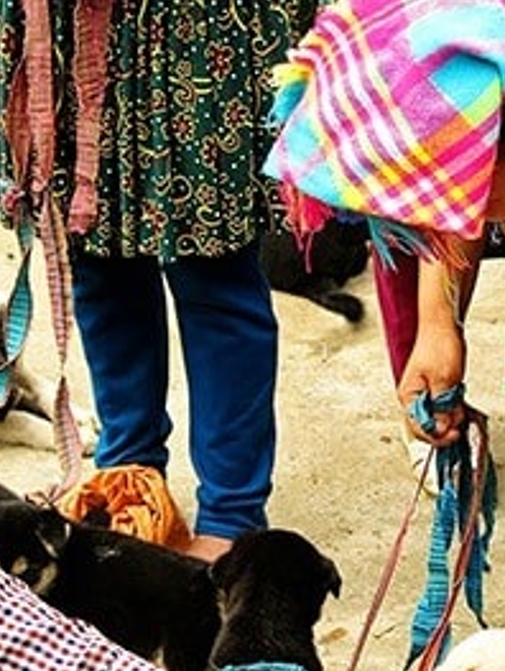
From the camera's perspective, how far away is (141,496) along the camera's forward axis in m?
4.16

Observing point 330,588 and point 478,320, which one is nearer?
point 330,588

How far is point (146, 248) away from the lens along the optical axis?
377cm

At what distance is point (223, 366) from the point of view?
393 centimetres

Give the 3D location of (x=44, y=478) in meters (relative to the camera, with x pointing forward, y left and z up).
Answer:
(4.60, 0.42, -0.29)

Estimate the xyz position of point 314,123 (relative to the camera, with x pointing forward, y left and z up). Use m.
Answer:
(2.36, -0.07, 0.22)

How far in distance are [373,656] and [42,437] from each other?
110cm

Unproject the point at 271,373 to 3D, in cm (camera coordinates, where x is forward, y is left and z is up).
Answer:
(399, -3, -7)

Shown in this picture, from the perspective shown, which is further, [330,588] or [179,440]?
[179,440]

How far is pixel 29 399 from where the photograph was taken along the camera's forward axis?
4819mm

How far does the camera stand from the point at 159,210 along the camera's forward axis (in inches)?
147

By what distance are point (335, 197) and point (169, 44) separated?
4.56 ft

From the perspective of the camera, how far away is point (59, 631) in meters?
2.75

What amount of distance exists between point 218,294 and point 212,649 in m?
0.62

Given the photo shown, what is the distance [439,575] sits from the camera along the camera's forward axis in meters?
3.26

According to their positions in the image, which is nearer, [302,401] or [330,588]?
[330,588]

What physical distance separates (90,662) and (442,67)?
0.89 m

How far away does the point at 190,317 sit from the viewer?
392cm

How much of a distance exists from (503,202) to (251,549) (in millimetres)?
1300

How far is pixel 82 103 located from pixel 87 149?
76 millimetres

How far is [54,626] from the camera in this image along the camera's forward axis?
275 centimetres
